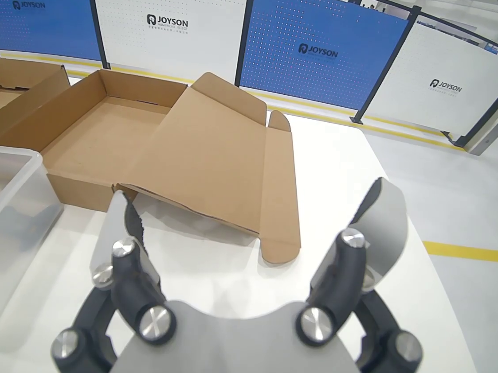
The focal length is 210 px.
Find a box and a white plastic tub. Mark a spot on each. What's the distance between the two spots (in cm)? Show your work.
Box: at (199, 148), depth ≈ 36.1 cm
White plastic tub: at (16, 195), depth ≈ 21.7 cm
Offset in the image plane ≈ 19.2 cm
Depth offset = 36.1 - 21.7 = 14.4 cm
Distance = √(offset in the image plane² + depth offset²) = √(19.2² + 14.4²) = 24.0 cm
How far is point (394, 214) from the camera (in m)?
0.084
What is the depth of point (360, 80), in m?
2.191
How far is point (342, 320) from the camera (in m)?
0.062
